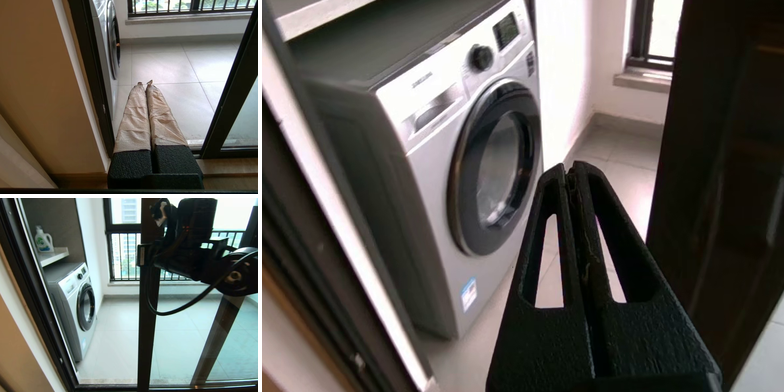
(1) So how much further back is the spot at (484, 326) than the spot at (274, 268), then, in centimeters? Leave out the unit.
Solution: 72.7
(2) I'd like the distance from the camera to the white front-loading washing machine @ (455, 149). In centimeters, please. Leave out the unit.
Solution: 98.4
(3) Between the spot at (274, 268) and the spot at (644, 55), what's the distance, in centimeters? Leave out the unit.
Solution: 173.6
(4) how far away is the spot at (419, 116) from the white front-loading washing machine @ (455, 149)
In centimeters, please. Leave out the unit.
Solution: 13.4
(5) How far is the spot at (642, 169) away from the spot at (390, 197), in centimeters? Leave out the unit.
Solution: 121.9
(6) depth of the spot at (390, 197)
In centimeters, please. Leave out the unit.
Solution: 97.8
(7) Is the spot at (644, 55) located more distant from the camera compared to the spot at (419, 116)?
Solution: yes
(8) Looking at this photo, is the spot at (642, 169) farther from the camera than the spot at (371, 69)?
Solution: yes
